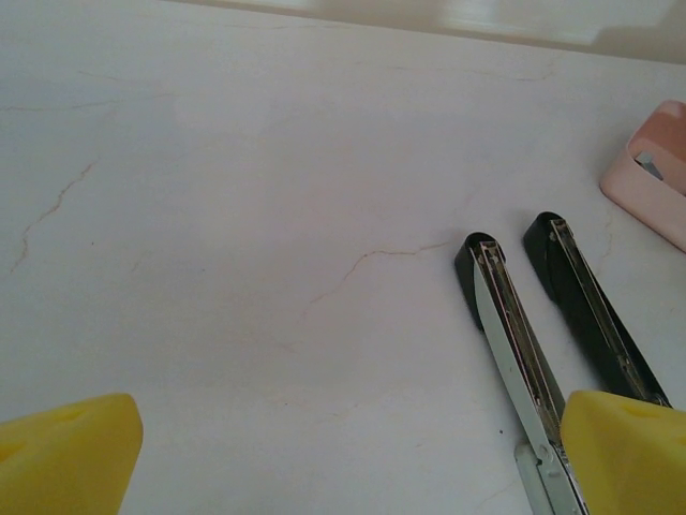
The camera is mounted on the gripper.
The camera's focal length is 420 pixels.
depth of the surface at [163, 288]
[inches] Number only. 10.5
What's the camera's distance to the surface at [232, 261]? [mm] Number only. 284
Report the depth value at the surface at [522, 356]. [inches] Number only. 9.9
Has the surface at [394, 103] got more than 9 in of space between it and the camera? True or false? true
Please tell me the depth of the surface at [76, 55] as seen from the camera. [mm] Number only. 361
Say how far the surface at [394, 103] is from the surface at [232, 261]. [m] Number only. 0.222
